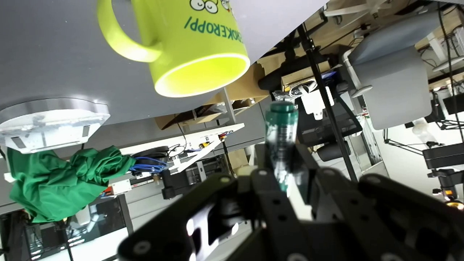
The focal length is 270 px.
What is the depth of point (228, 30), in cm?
20.6
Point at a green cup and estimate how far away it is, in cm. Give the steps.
Position in the image: (188, 47)
Edge pixels: (112, 48), (246, 48)
Span in the image = 246 - 112 = 134 px
Actual span ≈ 10.0 cm
Depth = focal length * actual span / span in the image = 270 * 10.0 / 134 = 20.1 cm
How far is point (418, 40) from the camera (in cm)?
188.8
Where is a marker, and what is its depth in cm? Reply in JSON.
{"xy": [281, 132], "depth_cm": 15.4}
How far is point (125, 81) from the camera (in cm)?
42.3
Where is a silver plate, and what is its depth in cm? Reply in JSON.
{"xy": [54, 124], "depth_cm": 45.9}
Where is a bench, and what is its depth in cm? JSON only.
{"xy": [65, 73], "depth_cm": 34.4}
